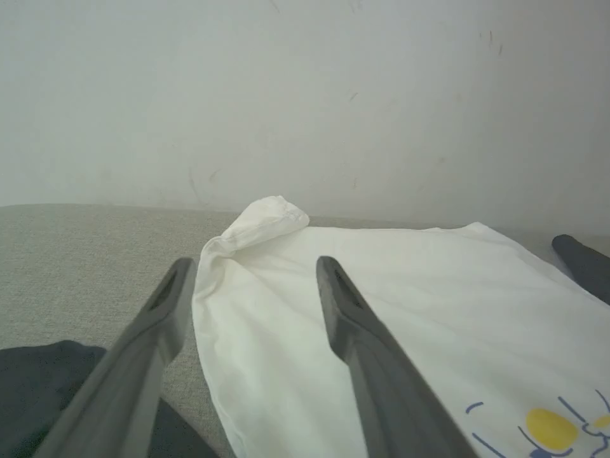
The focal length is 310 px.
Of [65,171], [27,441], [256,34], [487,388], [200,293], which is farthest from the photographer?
[65,171]

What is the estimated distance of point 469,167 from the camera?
522 millimetres

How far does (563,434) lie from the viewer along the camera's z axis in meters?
0.175

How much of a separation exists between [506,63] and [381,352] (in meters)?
0.509

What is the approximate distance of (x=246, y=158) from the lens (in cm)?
48.8

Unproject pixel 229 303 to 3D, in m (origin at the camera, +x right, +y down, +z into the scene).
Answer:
(-0.055, 0.055, 0.224)

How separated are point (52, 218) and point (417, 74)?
1.648ft

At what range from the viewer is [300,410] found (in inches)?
6.52

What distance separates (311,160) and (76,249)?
0.343 m

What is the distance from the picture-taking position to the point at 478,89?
452 mm

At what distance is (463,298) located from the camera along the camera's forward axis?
0.852 feet

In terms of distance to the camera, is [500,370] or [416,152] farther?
[416,152]

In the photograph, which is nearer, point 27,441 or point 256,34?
point 27,441

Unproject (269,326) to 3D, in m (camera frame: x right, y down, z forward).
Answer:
(-0.024, 0.065, 0.207)

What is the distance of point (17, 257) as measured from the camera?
25.9 centimetres

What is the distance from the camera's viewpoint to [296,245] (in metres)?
0.289

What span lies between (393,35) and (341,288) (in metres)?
0.425

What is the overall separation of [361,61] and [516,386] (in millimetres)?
392

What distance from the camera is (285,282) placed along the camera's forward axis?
0.244 metres

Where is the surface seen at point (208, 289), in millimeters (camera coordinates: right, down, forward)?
(-75, 47, 235)

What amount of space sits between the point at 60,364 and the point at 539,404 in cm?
27.3

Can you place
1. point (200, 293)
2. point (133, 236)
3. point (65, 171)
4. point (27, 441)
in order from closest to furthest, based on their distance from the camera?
1. point (27, 441)
2. point (200, 293)
3. point (133, 236)
4. point (65, 171)

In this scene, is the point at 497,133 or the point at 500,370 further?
the point at 497,133
